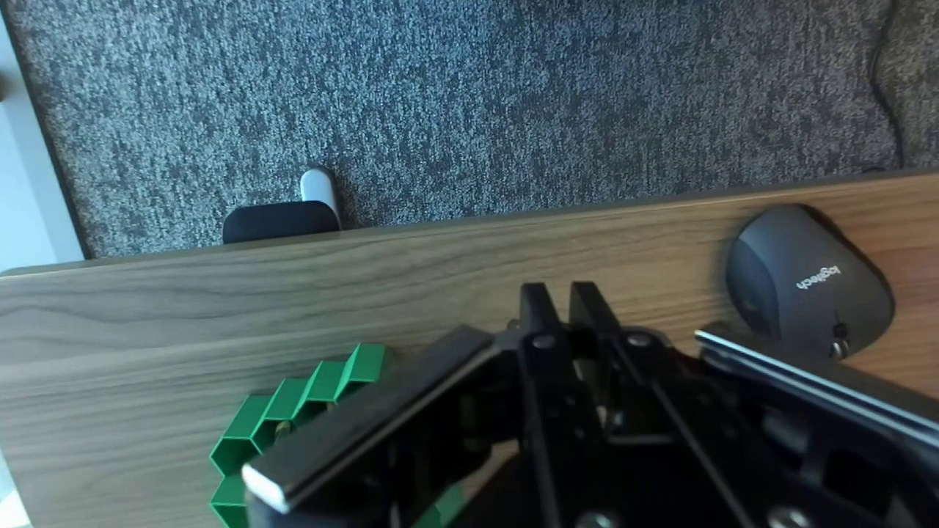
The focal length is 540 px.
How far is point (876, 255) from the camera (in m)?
0.303
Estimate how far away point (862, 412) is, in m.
0.100
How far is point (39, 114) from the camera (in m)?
0.937
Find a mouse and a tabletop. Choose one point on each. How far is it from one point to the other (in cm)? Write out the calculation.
Mouse: at (807, 281), depth ≈ 27.0 cm
Tabletop: at (184, 316), depth ≈ 29.9 cm
Difference across the image ≈ 32.8 cm
Depth difference = 29.9 − 27.0 = 2.9 cm
Total distance = √(difference across the image² + depth difference²) = √(32.8² + 2.9²) = 32.9 cm
